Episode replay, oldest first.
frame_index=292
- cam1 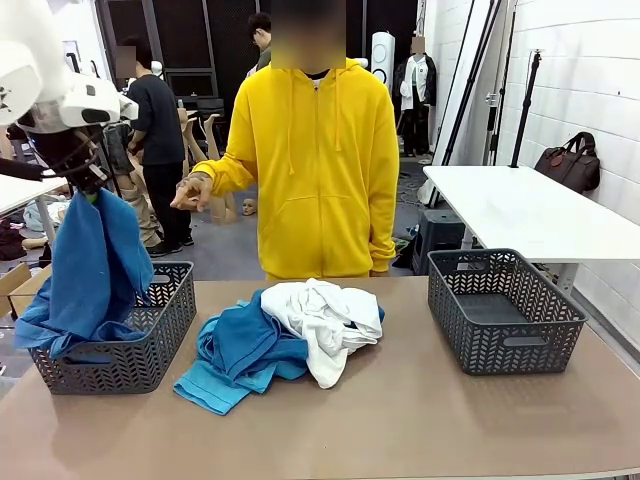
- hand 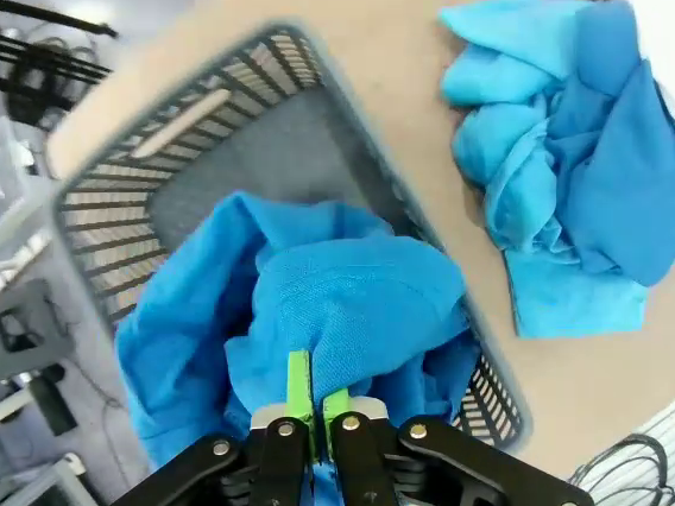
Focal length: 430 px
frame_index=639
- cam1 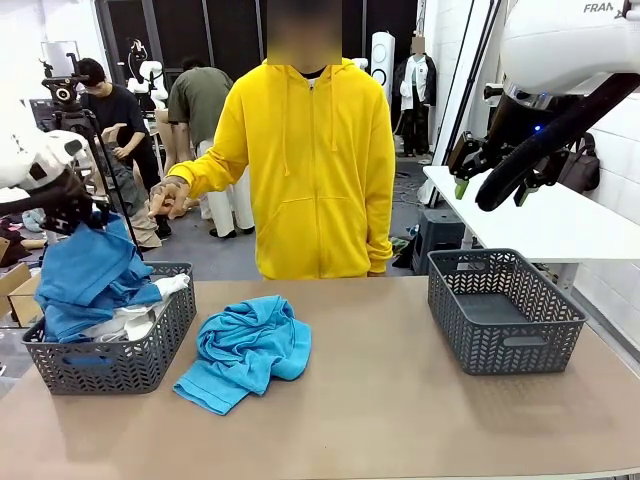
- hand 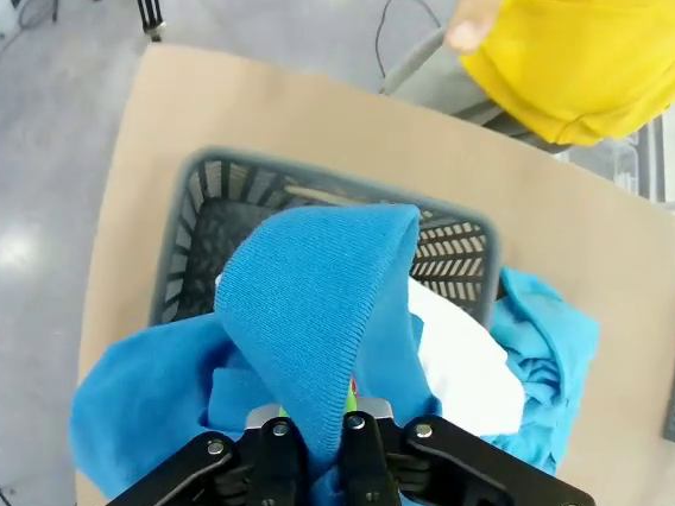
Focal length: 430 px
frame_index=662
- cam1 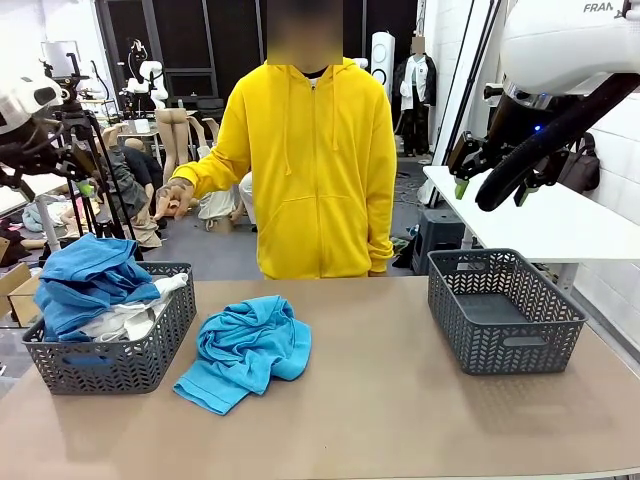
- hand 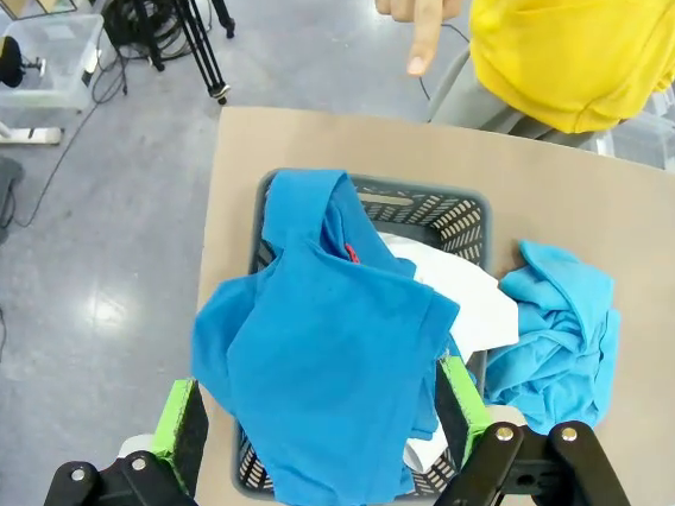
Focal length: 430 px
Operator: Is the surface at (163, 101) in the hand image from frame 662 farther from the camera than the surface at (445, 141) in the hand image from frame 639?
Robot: yep
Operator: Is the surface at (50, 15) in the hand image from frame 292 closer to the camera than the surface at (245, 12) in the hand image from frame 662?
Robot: yep
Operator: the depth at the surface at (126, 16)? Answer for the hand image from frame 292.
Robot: 124 cm
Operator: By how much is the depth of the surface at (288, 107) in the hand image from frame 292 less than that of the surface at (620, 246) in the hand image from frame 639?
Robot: 17 cm
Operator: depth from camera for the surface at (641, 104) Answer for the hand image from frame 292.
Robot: 21 cm
